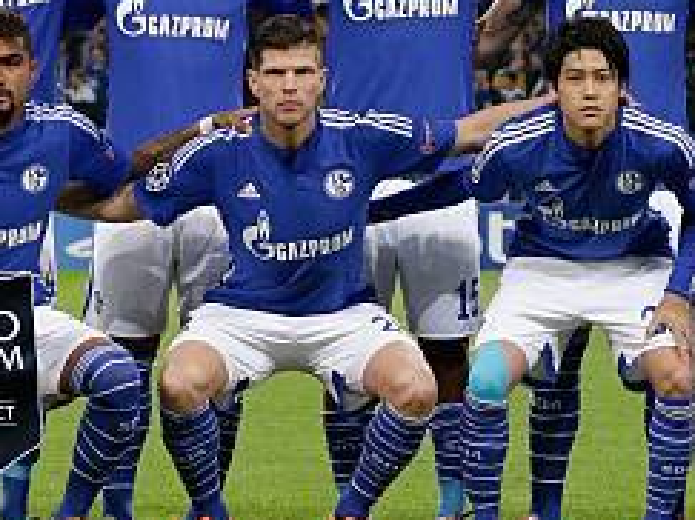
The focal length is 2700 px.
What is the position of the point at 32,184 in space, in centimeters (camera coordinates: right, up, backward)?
(-97, 24, -847)

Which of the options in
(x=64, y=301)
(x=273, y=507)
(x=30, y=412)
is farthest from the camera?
(x=64, y=301)

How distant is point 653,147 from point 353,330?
3.61ft

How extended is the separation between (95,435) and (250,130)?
3.47ft

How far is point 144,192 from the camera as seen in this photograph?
856 centimetres

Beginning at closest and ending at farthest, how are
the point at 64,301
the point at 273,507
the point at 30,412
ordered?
the point at 30,412 < the point at 273,507 < the point at 64,301

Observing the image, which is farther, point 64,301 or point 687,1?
point 64,301

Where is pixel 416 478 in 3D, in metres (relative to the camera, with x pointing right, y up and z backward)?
(0.28, -0.90, -11.18)

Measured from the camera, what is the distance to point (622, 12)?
8.75 metres

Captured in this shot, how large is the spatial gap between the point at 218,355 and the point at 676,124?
165 cm

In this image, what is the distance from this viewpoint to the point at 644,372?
8.34m

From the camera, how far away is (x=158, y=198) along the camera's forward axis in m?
8.51

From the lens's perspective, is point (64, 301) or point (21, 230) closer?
point (21, 230)

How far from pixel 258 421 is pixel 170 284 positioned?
454cm

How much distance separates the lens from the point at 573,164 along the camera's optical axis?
837 cm

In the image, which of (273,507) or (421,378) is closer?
(421,378)

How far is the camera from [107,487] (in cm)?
889

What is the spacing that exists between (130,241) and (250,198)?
0.60m

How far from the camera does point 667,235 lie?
28.3 ft

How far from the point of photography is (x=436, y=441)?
30.2 ft

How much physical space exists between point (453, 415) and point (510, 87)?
1467 centimetres

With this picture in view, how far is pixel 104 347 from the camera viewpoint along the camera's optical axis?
8378 mm

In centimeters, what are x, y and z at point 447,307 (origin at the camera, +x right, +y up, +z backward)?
(33, -16, -900)
